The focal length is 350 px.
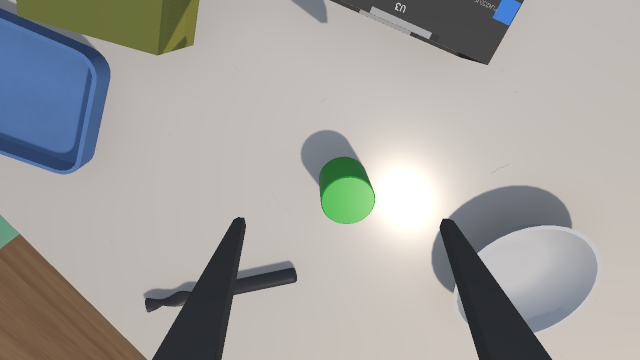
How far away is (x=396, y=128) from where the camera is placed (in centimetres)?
22.6

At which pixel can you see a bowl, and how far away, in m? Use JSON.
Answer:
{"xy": [540, 272], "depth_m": 0.278}

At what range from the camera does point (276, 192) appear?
0.242m

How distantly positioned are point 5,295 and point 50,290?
6.8 cm

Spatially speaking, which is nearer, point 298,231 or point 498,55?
point 498,55

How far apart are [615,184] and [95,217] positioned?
1.216ft

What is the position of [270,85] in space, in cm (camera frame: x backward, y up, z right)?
(-21.1, 5.7, -3.0)

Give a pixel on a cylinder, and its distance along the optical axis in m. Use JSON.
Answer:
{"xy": [345, 190], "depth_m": 0.207}

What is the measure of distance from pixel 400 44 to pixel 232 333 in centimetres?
26.1

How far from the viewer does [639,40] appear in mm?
209

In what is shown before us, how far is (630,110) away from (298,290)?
0.863 ft

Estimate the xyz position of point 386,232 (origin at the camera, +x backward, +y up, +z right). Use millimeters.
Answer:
(-261, -39, 50)

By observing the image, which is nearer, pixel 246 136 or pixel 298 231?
pixel 246 136

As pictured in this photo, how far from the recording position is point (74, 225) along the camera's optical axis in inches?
9.69

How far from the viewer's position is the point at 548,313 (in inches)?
10.82

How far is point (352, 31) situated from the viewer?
0.655 feet

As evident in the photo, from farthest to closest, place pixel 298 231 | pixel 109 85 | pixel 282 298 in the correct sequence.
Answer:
pixel 282 298, pixel 298 231, pixel 109 85

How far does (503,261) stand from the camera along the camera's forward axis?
272 millimetres

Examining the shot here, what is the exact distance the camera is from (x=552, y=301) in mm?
275
